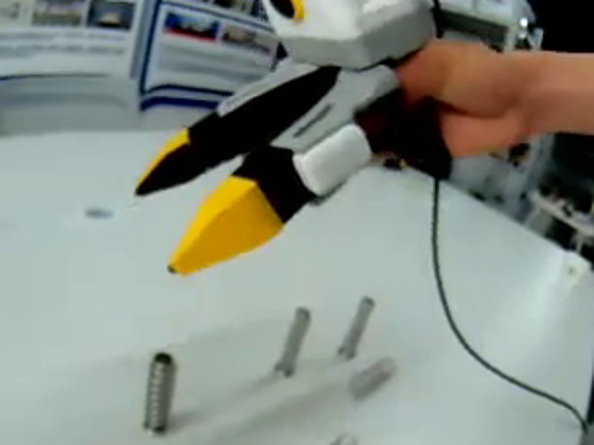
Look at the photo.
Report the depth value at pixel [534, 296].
0.719 m from the camera.
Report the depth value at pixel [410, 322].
0.454 m from the camera.
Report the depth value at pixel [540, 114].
0.214 m from the camera.
